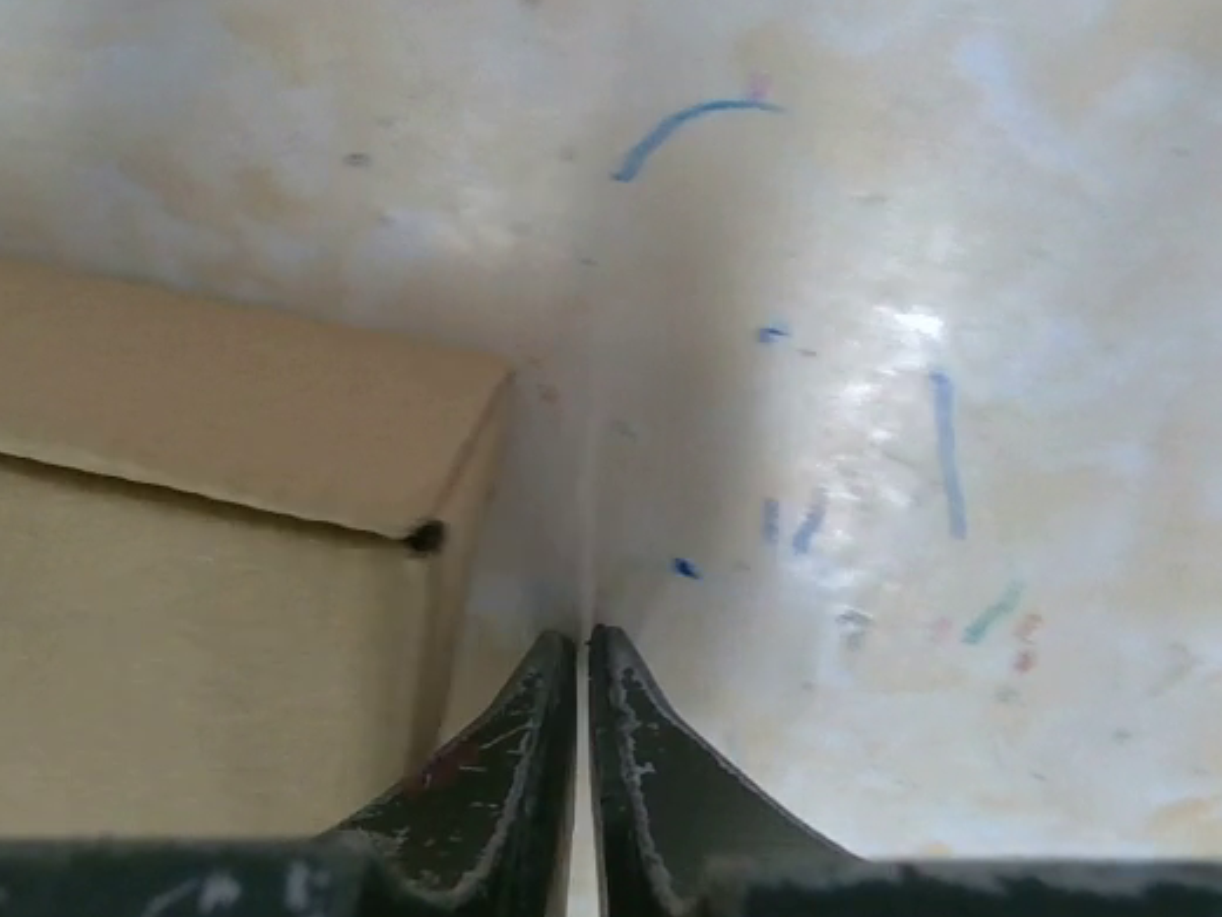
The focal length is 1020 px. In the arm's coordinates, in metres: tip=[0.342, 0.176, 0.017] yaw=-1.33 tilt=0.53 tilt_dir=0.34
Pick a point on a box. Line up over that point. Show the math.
Box: pixel (48, 514)
Going straight down, the gripper lands at: (584, 643)
Gap right in the picture ≈ -0.044 m
Gap up in the picture ≈ 0.039 m
Picture right, in the arm's axes = (cos(yaw), sin(yaw)) = (cos(-1.33), sin(-1.33)) = (0.238, -0.971)
Picture up, in the arm's axes = (-sin(yaw), cos(yaw)) = (0.971, 0.238)
Move = gap right × picture right + gap up × picture up = -0.044 × (0.238, -0.971) + 0.039 × (0.971, 0.238) = (0.027, 0.052) m
Target = tip + move = (0.342, 0.176) + (0.027, 0.052) = (0.369, 0.228) m
Length of the move = √(0.027² + 0.052²) = 0.059 m
Lined up already (within 0.02 m)? 0.059 ≥ 0.02, so no
